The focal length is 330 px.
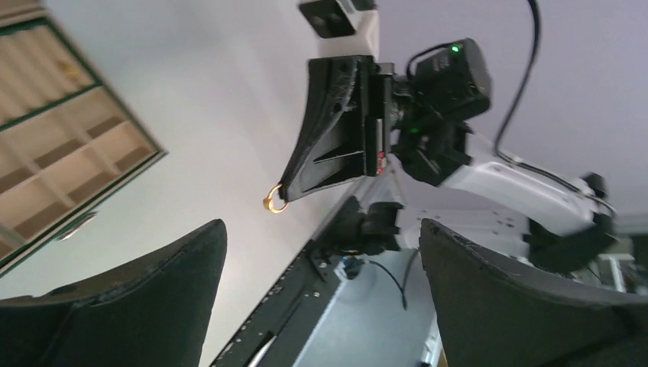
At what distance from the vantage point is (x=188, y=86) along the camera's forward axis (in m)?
0.472

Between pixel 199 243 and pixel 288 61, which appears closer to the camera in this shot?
pixel 199 243

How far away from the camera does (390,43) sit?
731 mm

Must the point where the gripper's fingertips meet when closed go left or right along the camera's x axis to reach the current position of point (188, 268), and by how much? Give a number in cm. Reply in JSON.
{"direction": "left", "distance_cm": 4.4}

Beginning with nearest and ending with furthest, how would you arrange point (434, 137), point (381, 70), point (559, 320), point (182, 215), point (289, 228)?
point (559, 320) < point (381, 70) < point (434, 137) < point (182, 215) < point (289, 228)

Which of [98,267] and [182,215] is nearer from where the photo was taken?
[98,267]

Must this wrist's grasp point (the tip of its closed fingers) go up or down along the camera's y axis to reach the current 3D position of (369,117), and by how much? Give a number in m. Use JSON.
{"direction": "up", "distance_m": 0.074}

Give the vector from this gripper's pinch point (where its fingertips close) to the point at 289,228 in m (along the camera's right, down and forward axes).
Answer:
(-0.063, 0.060, 0.430)

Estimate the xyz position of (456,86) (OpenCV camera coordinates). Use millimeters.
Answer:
(121, -91, 302)

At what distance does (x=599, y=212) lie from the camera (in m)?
0.400

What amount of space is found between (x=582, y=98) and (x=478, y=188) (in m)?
0.425

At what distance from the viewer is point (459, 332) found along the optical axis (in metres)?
0.105

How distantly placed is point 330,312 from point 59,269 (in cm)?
43.7

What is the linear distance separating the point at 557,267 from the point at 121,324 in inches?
20.53

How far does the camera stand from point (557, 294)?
0.214 ft

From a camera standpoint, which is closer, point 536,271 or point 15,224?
point 536,271

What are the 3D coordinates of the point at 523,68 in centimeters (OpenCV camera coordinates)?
(39.2, -23.1, 64.5)

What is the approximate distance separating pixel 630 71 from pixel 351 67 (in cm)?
60.8

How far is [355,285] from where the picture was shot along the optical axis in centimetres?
69.9

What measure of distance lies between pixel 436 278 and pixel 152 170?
0.394 meters

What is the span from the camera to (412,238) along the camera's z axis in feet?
1.796

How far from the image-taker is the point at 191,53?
0.484m

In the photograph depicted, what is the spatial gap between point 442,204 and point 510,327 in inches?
34.40

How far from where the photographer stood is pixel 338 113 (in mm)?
259

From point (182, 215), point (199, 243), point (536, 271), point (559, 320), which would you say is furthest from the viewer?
point (182, 215)

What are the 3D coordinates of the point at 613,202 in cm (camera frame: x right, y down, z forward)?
(62.1, 3.8, 70.2)

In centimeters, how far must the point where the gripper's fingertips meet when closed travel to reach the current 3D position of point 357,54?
18.3
